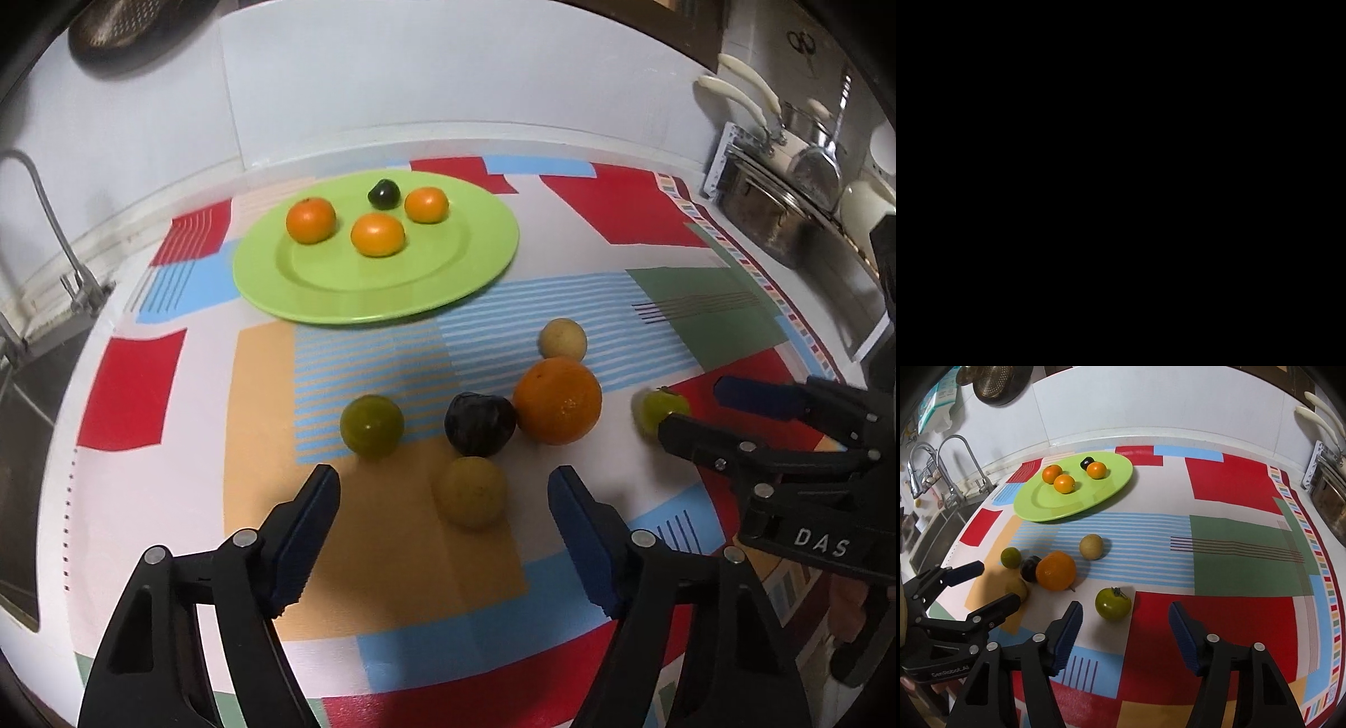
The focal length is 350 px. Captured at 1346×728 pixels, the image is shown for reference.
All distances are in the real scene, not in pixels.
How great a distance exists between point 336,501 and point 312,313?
0.373 ft

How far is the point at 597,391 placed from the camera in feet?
0.45

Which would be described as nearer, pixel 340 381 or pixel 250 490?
pixel 250 490

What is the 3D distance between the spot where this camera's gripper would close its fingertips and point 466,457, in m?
0.01

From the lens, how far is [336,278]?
8.59 inches

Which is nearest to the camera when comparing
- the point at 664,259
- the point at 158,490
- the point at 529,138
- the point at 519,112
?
the point at 158,490

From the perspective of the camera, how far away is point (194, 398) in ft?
0.54

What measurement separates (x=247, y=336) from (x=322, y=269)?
0.07 metres

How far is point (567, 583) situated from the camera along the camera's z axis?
118 mm

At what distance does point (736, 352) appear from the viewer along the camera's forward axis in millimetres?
199

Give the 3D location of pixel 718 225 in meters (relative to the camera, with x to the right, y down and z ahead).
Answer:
(0.410, -0.231, 0.351)

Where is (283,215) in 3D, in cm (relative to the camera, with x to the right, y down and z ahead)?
(-14.2, -14.6, 25.5)

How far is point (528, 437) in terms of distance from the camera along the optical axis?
0.520 feet

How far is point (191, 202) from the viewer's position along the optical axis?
278 mm

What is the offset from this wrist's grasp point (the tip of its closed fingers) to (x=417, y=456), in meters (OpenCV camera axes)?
(-0.012, 0.000, 0.021)

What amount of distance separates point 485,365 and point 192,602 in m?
0.17

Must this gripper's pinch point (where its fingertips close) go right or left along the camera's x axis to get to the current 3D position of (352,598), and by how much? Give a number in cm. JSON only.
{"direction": "left", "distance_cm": 3.6}

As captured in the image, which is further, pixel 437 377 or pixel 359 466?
pixel 437 377

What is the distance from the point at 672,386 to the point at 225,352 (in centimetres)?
28.0

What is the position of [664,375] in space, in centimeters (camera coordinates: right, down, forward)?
(13.8, -0.3, 18.4)

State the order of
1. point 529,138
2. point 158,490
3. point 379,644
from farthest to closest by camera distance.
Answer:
point 529,138 → point 158,490 → point 379,644

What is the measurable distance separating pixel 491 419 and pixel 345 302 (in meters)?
0.11

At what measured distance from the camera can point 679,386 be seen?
178 millimetres

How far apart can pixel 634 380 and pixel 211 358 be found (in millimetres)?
259

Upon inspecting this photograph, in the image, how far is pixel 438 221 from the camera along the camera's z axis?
0.847 feet

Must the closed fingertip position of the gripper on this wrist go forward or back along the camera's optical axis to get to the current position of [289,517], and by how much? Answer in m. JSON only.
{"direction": "back", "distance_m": 0.051}

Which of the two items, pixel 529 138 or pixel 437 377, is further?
pixel 529 138
